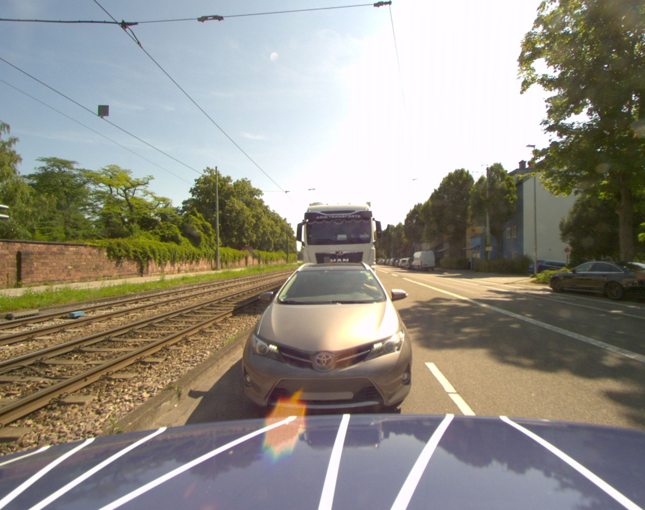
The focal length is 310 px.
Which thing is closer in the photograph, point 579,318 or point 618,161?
point 579,318

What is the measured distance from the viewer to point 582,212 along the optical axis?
1872 centimetres

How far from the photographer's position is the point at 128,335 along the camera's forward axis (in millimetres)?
6965

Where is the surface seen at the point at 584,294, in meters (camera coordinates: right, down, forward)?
(11.75, 1.78, 12.71)

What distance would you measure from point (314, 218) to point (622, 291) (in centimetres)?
1115

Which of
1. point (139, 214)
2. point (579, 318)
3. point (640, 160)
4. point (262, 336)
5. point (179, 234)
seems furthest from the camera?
point (139, 214)

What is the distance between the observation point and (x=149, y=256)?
901 inches

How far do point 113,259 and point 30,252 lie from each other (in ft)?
16.3

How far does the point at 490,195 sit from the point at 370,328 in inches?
1268

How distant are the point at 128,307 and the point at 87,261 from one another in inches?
364

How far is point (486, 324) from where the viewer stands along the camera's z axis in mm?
6952

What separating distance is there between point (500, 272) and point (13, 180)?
43.8m

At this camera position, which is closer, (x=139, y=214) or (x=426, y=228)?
(x=139, y=214)

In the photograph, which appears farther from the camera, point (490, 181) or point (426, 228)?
point (426, 228)

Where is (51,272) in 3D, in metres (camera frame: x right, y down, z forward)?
(-13.12, 0.88, 16.06)

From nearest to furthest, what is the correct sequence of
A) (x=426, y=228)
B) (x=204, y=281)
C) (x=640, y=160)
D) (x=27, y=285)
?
(x=640, y=160)
(x=27, y=285)
(x=204, y=281)
(x=426, y=228)

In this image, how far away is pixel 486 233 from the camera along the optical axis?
33.8m

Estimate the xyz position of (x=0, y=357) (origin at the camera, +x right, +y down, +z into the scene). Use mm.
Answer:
(-5575, 1797, 5784)

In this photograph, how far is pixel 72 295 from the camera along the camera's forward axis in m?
11.3

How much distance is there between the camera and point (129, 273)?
841 inches

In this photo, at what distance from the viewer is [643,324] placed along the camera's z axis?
677 cm

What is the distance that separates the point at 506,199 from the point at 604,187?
14.8 metres

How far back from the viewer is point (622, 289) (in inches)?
394
